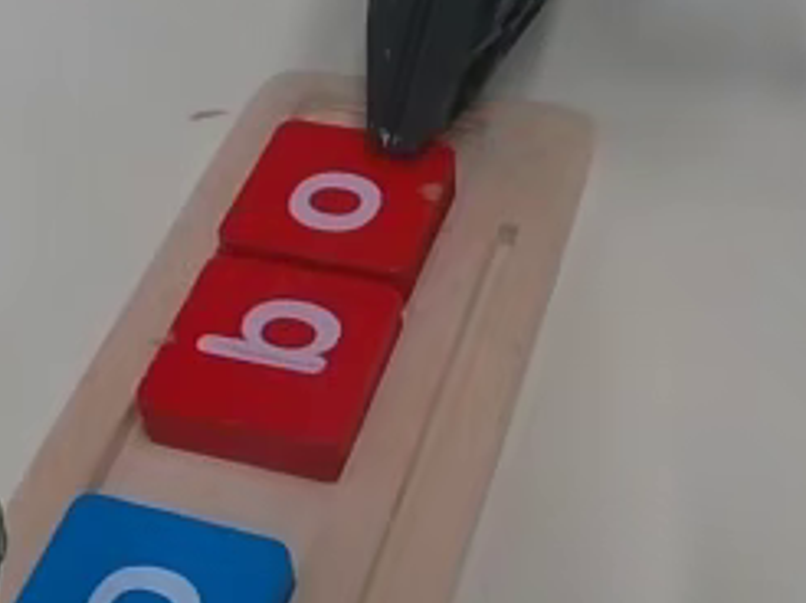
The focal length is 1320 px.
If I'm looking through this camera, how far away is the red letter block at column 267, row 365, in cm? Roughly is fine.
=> Approximately 18 centimeters.
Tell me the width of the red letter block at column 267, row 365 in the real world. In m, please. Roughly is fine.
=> Approximately 0.03 meters.
